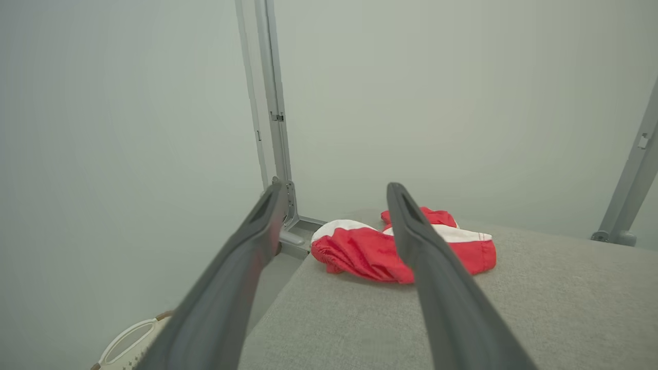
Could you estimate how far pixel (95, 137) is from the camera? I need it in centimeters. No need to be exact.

Roughly 40 cm.

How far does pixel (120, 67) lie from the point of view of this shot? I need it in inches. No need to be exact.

Roughly 16 in.

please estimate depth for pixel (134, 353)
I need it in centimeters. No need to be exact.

Roughly 47 cm.

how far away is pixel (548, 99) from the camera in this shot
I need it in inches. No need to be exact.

Roughly 20 in.

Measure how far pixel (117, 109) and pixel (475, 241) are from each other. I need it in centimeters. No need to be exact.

Roughly 62 cm.

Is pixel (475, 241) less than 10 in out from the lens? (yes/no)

No.

